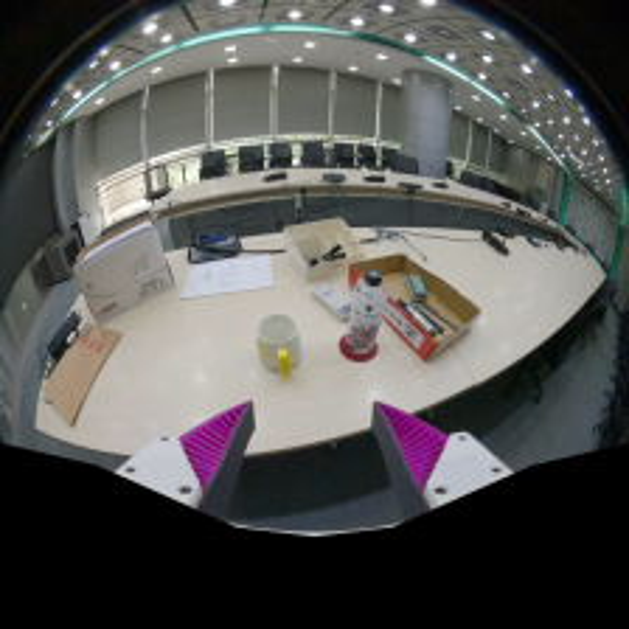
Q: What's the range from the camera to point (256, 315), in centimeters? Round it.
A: About 63 cm.
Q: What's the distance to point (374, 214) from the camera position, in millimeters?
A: About 2982 mm.
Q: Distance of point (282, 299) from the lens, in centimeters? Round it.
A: About 68 cm.
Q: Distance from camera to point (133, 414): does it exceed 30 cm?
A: Yes.
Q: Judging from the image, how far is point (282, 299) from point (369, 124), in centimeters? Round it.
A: About 643 cm.
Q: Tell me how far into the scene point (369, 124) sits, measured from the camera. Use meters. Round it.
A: About 4.75 m.
